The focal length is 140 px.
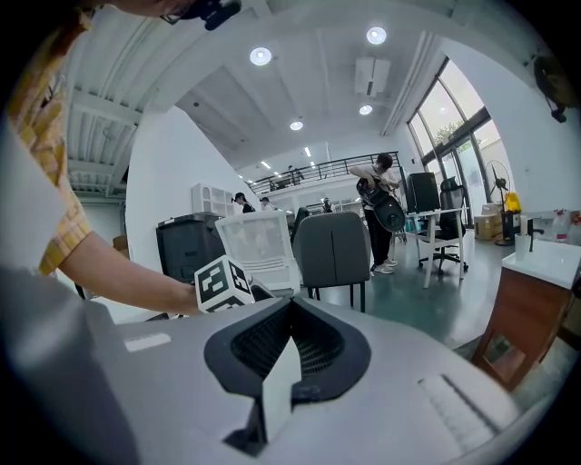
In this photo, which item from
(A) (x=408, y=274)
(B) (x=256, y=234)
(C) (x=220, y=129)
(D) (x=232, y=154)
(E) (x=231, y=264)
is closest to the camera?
(E) (x=231, y=264)

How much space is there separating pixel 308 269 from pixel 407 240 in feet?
11.806

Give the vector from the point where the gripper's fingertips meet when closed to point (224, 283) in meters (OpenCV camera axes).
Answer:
(-0.086, 0.019, 0.064)

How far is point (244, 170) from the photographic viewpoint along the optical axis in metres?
6.563

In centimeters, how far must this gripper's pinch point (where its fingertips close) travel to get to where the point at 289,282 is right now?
73.8

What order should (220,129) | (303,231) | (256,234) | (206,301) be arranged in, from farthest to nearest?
(220,129), (256,234), (303,231), (206,301)

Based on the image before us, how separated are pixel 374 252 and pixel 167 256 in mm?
2411

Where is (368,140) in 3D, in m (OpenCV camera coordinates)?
(3.245, -3.916, 4.821)

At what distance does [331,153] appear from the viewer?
5.463 metres

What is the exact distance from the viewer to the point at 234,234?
79.9 centimetres

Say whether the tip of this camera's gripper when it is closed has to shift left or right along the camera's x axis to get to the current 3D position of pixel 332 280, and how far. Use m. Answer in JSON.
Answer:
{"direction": "right", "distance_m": 0.229}

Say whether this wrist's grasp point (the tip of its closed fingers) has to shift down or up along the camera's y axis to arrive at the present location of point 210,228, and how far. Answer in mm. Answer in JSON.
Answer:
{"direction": "up", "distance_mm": 79}

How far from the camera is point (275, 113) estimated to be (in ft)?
14.840

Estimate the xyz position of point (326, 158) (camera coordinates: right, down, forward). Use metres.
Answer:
(1.570, -3.392, 5.846)

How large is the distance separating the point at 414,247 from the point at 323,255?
2.865 m

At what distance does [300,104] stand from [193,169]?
15.111 feet

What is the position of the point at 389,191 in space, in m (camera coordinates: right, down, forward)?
(1.176, -0.486, 1.420)

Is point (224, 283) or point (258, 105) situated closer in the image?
point (224, 283)

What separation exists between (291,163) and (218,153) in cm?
390.7

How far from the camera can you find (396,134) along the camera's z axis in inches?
156.26

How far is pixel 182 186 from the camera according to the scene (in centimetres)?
204.8

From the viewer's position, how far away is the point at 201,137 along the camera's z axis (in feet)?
8.020

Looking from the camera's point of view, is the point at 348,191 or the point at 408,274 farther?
the point at 348,191

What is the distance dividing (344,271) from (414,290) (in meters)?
1.075

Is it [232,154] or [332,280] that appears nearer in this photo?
[332,280]

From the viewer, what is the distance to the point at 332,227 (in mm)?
649

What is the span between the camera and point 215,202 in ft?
8.506
